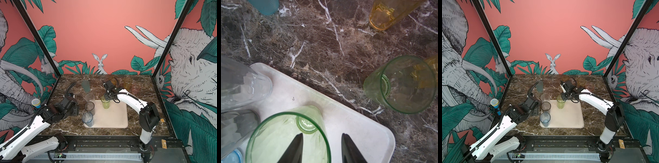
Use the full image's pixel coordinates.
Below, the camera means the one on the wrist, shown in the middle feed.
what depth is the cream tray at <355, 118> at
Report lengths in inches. I'd estimate 9.1 inches.
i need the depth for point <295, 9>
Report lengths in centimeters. Estimated at 24.8 centimeters.
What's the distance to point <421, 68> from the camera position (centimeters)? The depth is 16.6 centimeters.
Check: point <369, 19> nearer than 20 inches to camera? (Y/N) Y
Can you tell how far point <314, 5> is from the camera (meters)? About 0.252 meters.
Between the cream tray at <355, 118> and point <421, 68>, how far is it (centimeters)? About 14.8 centimeters, straight-line.
